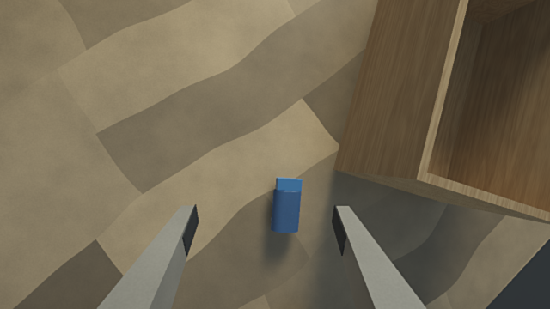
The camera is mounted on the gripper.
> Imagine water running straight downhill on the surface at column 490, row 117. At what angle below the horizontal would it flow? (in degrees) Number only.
90
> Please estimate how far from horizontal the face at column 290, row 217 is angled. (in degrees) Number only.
1
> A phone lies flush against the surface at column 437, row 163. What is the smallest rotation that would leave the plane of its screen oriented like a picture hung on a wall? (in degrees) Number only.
90
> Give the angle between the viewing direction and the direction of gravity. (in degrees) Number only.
13
